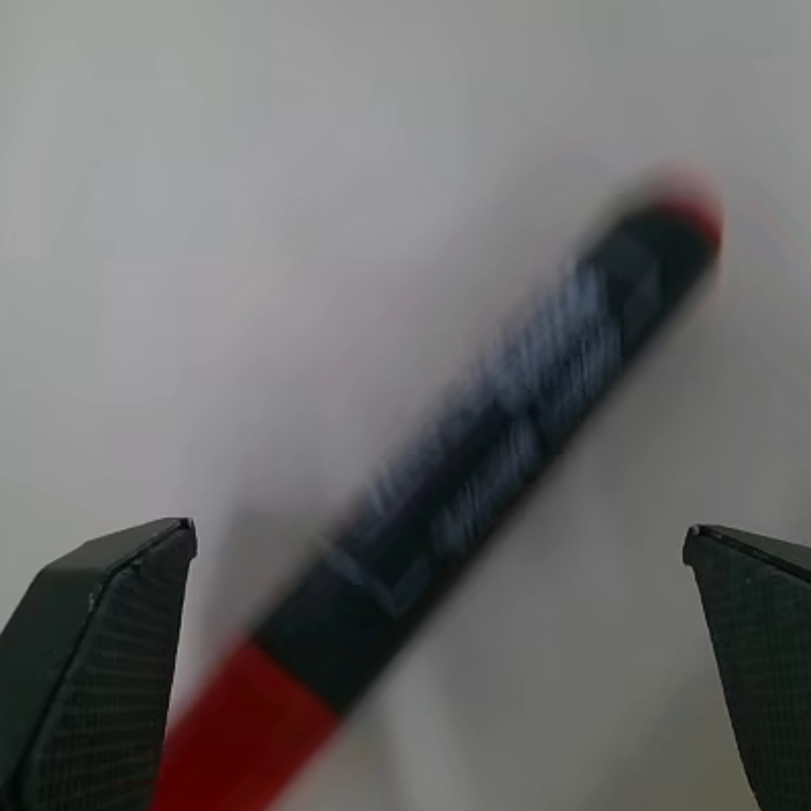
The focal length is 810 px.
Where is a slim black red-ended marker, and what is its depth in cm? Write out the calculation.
Position in the image: (292, 679)
Endpoints: (361, 504), (453, 582)
Size in pixels = sqrt((453 - 361)^2 + (582 - 504)^2) = 121 px
Real size ≈ 1.6 cm
Distance = focal length * real size / size in pixels = 810 * 1.6 / 121 = 10.7 cm
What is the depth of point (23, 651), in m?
0.065
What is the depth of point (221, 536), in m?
0.118
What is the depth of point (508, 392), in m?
0.112
